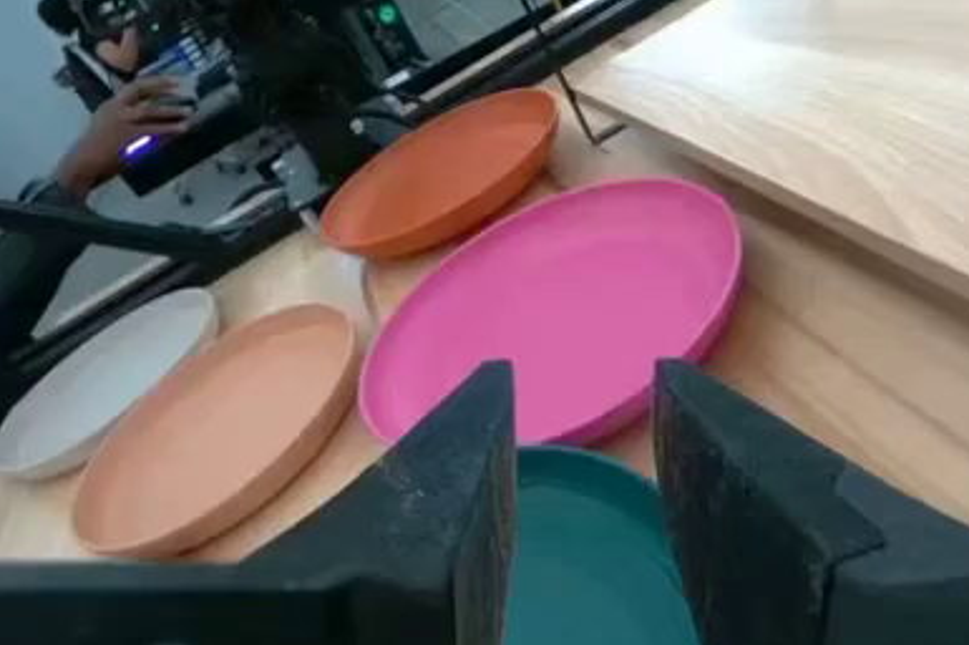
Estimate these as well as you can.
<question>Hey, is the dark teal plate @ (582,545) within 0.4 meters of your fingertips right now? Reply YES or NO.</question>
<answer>YES</answer>
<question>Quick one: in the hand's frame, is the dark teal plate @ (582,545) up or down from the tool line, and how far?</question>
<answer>down by 0.140 meters</answer>
